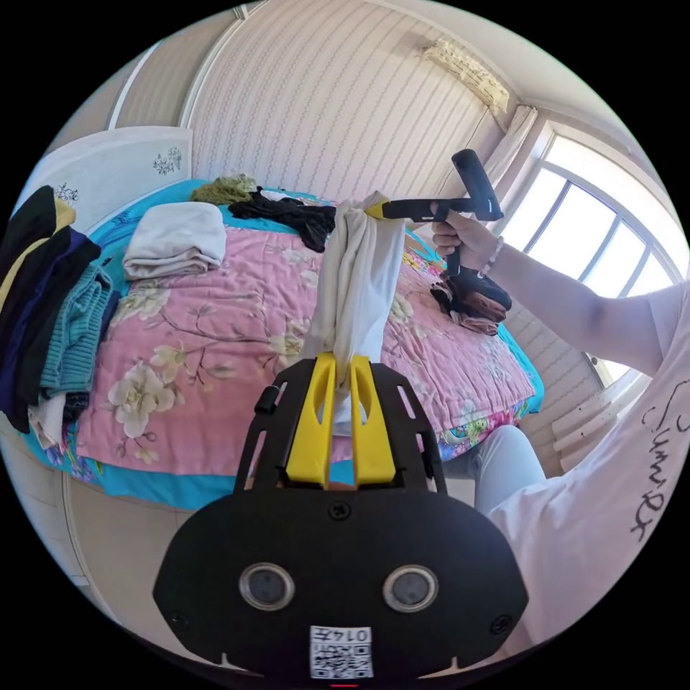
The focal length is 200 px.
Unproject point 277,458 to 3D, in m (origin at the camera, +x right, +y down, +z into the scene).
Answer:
(-0.024, 0.037, 0.063)

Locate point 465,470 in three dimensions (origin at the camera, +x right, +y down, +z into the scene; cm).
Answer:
(45.5, 45.1, 61.7)

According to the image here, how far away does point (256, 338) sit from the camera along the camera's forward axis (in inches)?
15.26

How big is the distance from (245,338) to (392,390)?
0.37 meters

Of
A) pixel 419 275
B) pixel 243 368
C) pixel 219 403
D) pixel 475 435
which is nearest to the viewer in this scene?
pixel 219 403

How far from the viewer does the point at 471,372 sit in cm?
62.1

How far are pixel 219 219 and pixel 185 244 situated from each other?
21.7 cm

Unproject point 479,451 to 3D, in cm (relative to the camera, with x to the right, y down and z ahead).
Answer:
(44.9, 33.6, 55.0)

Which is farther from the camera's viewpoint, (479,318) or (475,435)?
(479,318)

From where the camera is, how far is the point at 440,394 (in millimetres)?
497

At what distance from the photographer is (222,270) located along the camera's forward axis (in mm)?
480

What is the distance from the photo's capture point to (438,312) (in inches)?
32.78

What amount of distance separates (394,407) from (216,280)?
21.77 inches

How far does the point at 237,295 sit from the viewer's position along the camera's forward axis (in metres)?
0.44

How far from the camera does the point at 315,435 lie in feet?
0.24

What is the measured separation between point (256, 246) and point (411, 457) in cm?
76.8

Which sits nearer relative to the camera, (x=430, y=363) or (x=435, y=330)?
(x=430, y=363)

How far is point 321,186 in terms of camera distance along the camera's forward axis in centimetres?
152.7

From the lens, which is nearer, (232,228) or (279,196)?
(232,228)

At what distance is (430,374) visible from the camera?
1.758 feet

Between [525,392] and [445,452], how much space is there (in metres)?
0.61

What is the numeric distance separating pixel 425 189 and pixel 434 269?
1.26 m

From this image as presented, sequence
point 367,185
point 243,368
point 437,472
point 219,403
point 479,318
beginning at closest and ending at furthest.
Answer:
point 437,472 → point 219,403 → point 243,368 → point 479,318 → point 367,185
